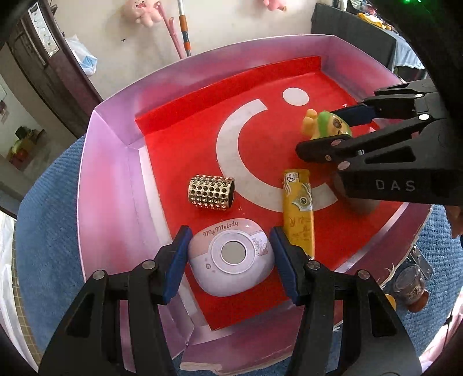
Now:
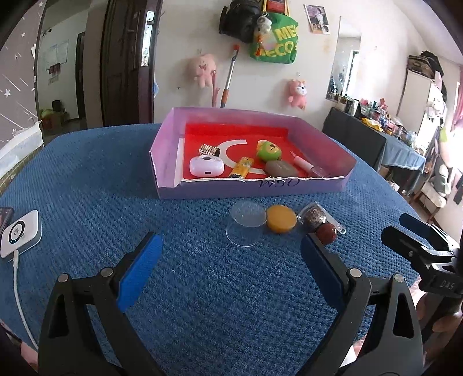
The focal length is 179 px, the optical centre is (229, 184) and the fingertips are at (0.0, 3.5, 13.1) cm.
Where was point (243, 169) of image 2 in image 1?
[305, 223]
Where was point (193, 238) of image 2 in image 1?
out of view
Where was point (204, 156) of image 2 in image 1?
[217, 231]
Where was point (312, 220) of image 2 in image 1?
[407, 295]
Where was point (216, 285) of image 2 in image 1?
out of view
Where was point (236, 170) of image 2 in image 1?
[295, 236]
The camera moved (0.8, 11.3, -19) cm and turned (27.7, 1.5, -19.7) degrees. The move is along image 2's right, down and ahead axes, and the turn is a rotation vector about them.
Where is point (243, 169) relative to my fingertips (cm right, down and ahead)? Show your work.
Match in image 1: (305, 223)
Lens distortion: small
Without the rotation = (305, 223) rotated by (-27.7, -1.5, 19.7) degrees = (282, 365)
Parallax in y = 365 − 169 = 196 px
Pixels from centre = 365 − 184 = 181 px
Depth = (focal length × move down − pixels from centre × move ahead) / parallax = (179 × 11.3 − 181 × (-19)) / 196 = (2022.7 − (-3439)) / 196 = 5461.7 / 196 = 27.9 cm
Right of the camera = (x − centre x) × depth / focal length = (243 − 229) × 27.9 / 179 = 2.2 cm
Down from the camera = (y − centre y) × depth / focal length = (169 − 184) × 27.9 / 179 = -2.3 cm
Offset = (right, down, depth) − fingertips = (2.2, -2.3, 27.9) − (0.0, 3.5, 13.1) = (2.2, -5.8, 14.8) cm
Between the fingers? no
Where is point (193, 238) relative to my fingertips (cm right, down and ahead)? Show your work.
Match in image 1: out of view, so can't triangulate
Depth by eye ≈ 17.9 cm
Right of the camera ≈ -3.8 cm
Down from the camera ≈ 5.7 cm
Offset = (right, down, depth) − fingertips = (-3.8, 5.7, 17.9) − (0.0, 3.5, 13.1) = (-3.8, 2.2, 4.8) cm
Between the fingers? no
